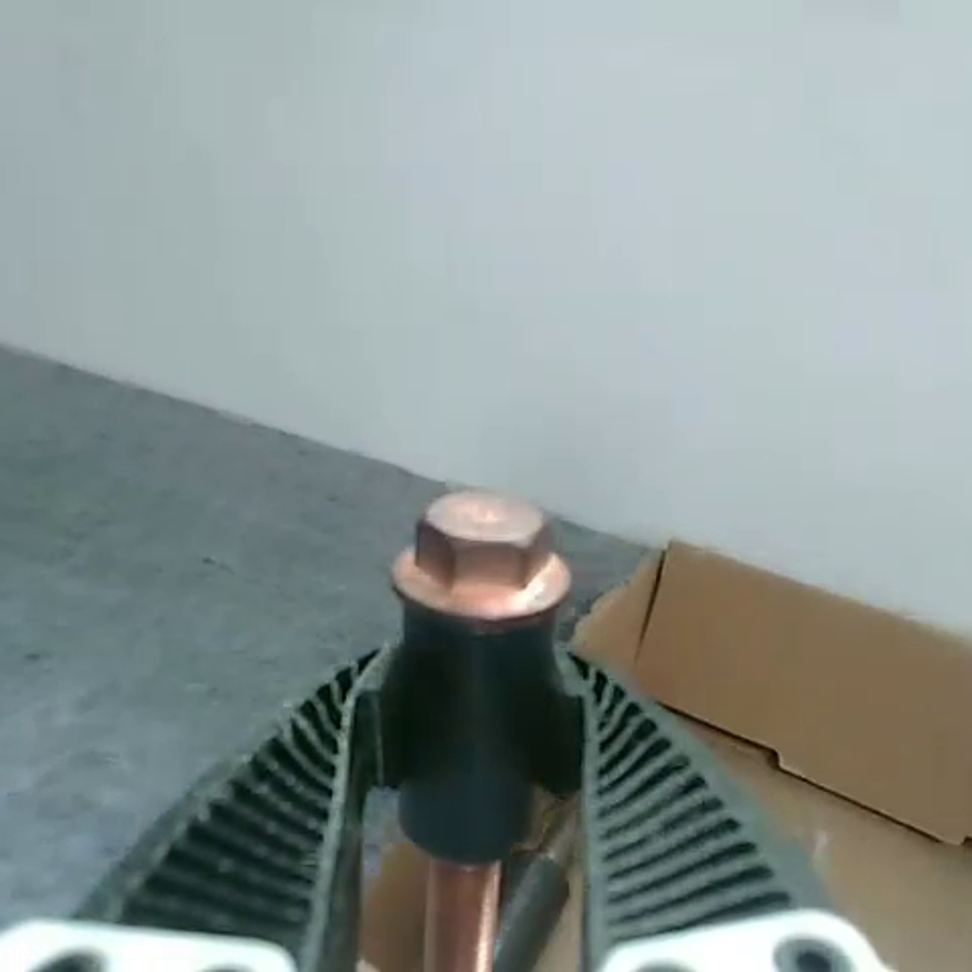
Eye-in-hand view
(1) Measure the width of the copper bolt at (x=480, y=561) from the image. Give it in centimeters. Leave out the unit.
Solution: 1.9
(2) Along the viewing direction, how far away is the copper bolt at (x=480, y=561), in centimeters? Leave out the unit.
Solution: 10.1
(3) depth of the box
Give it in centimeters. Leave out the unit.
Solution: 23.8
